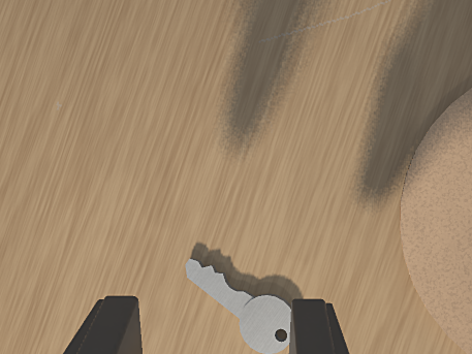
[request] how far is it the spot at 441,268 to the key near 247,307
Measure in centimeters. Number only.
[reply] 6.1
[request] Can you see whether the spot at 373,109 or the spot at 80,72 is farther from the camera?
[reply] spot at 80,72
[request] Along the viewing direction, how far away is the key near 247,307 in centimeters? Number only.
[reply] 16.2
